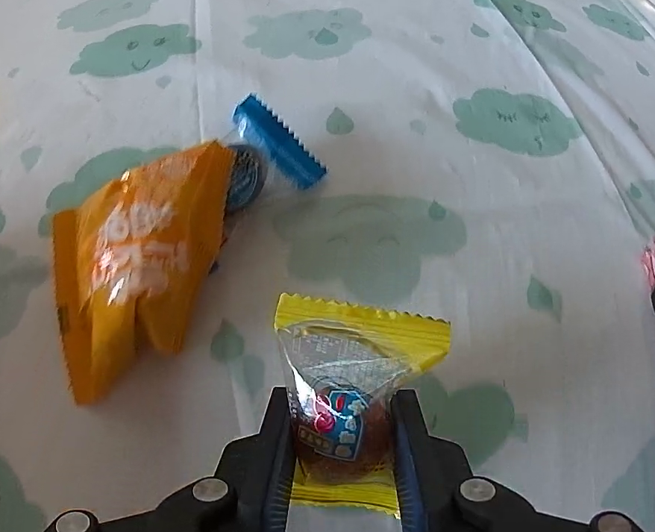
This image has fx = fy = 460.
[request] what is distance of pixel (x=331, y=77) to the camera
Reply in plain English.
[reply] The distance between the lens and pixel (x=331, y=77) is 0.196 m.
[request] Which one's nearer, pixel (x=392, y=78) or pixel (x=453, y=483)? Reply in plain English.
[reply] Between pixel (x=392, y=78) and pixel (x=453, y=483), the one more in the foreground is pixel (x=453, y=483).
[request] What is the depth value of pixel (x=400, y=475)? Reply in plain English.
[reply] The distance from the camera to pixel (x=400, y=475) is 0.089 m.
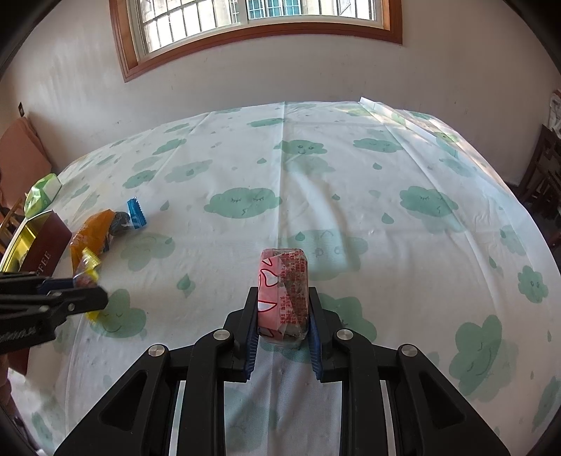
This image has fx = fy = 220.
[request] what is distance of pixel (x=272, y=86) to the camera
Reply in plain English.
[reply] The distance between the lens and pixel (x=272, y=86) is 0.886 m.
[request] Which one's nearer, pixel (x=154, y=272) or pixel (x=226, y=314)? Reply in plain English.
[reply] Between pixel (x=154, y=272) and pixel (x=226, y=314), the one more in the foreground is pixel (x=226, y=314).
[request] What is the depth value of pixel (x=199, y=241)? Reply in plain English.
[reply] The distance from the camera to pixel (x=199, y=241) is 0.166 m.
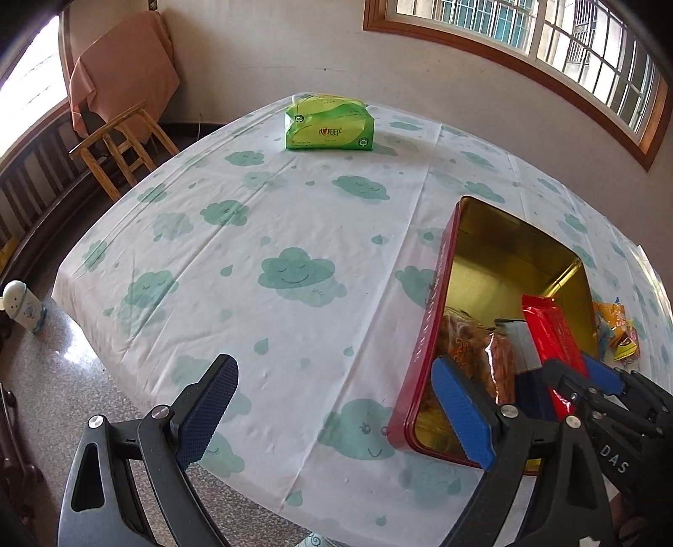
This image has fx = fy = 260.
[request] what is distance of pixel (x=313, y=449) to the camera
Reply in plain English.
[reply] The distance between the lens and pixel (x=313, y=449) is 0.148 m.
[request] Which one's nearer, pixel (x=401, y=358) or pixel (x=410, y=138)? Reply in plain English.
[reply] Between pixel (x=401, y=358) and pixel (x=410, y=138), the one more in the foreground is pixel (x=401, y=358).
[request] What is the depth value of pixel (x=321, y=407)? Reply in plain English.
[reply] The distance from the camera to pixel (x=321, y=407) is 0.165 m.
